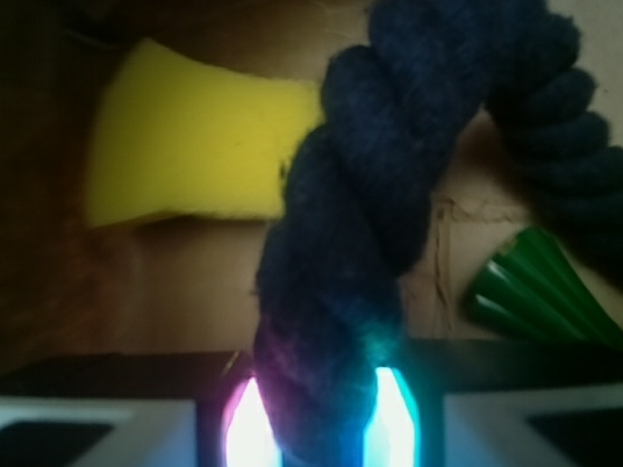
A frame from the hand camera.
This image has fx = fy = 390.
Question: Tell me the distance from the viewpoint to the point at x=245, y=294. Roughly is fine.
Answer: ~4 in

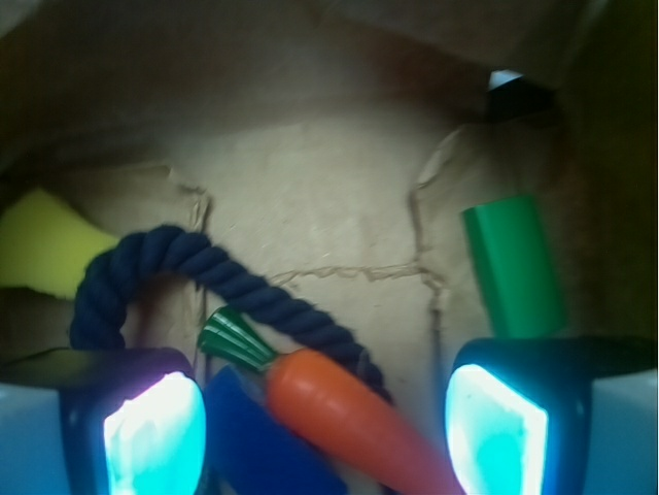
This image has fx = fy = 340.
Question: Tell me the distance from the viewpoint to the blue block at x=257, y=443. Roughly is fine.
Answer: ~5 in

